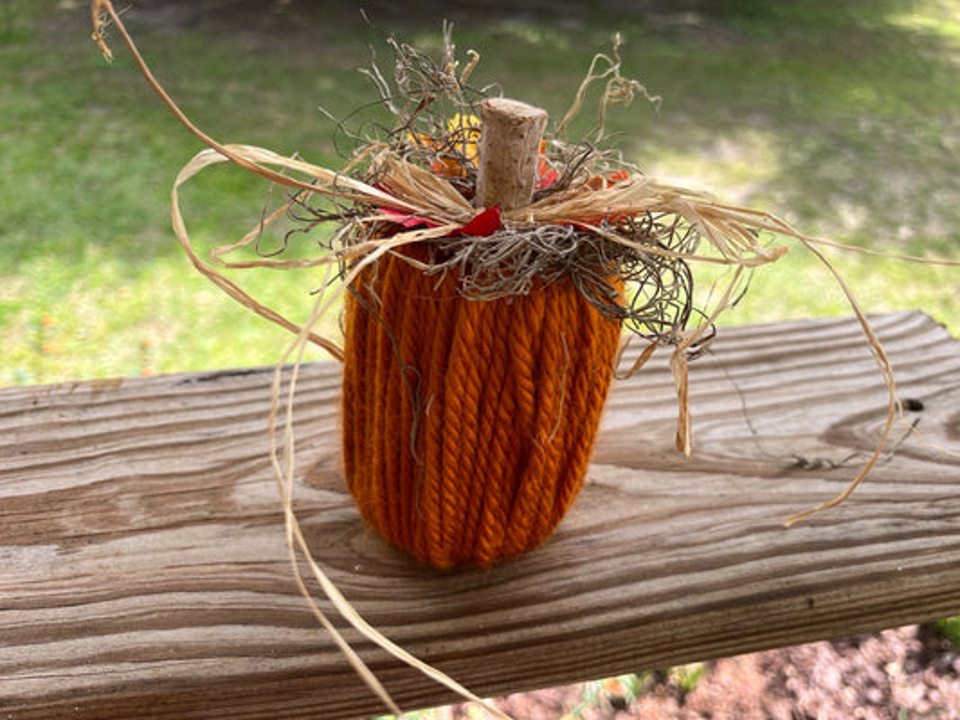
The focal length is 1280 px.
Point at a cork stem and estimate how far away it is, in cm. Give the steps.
Location: (508, 153)
Endpoints: (501, 209), (514, 101)
Apparent size = √((514 - 501)² + (209 - 101)²) = 109 px
Actual size ≈ 3.1 cm
Depth = focal length × actual size / apparent size = 1280 × 3.1 / 109 = 36.4 cm
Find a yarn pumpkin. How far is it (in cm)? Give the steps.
Location: (469, 409)
Endpoints: (429, 251), (472, 564)
Apparent size = √((472 - 429)² + (564 - 251)²) = 316 px
Actual size ≈ 9.5 cm
Depth = focal length × actual size / apparent size = 1280 × 9.5 / 316 = 38.5 cm
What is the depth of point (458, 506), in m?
0.394
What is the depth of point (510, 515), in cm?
40.4
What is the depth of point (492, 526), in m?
0.403
